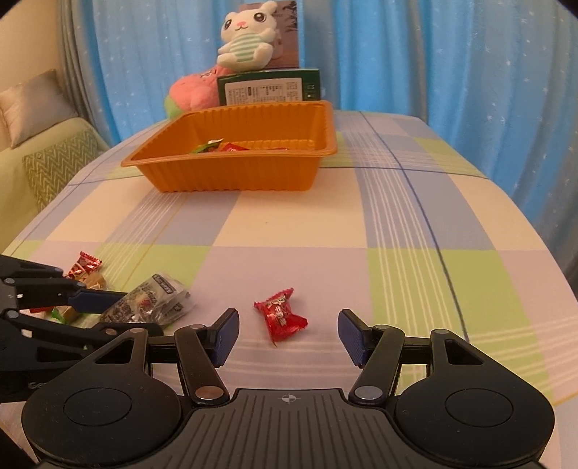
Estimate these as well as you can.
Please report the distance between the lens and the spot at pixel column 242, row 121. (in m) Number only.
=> 0.445
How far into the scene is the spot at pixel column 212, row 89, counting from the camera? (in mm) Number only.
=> 562
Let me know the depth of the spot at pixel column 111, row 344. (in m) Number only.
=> 0.070
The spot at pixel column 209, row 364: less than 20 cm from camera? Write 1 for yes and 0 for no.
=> 1
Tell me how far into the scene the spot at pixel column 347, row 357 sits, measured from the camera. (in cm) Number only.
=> 16.1
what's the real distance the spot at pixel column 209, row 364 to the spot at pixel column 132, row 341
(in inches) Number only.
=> 1.2
